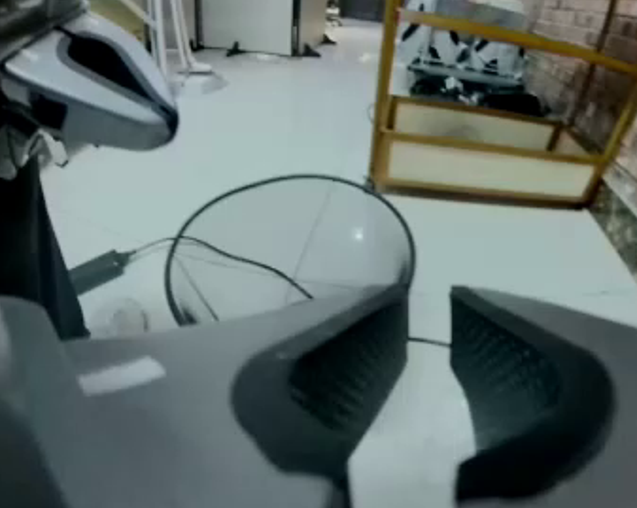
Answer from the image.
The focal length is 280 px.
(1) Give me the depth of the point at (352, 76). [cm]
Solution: Close to 145.3 cm.
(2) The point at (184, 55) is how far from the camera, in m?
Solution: It's roughly 1.156 m from the lens.
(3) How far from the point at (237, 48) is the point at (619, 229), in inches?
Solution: Just about 96.2 in.
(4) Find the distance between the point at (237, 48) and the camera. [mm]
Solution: That's 1833 mm.
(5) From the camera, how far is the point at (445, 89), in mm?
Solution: Maybe 971 mm.
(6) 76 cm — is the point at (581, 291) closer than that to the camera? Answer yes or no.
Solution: yes
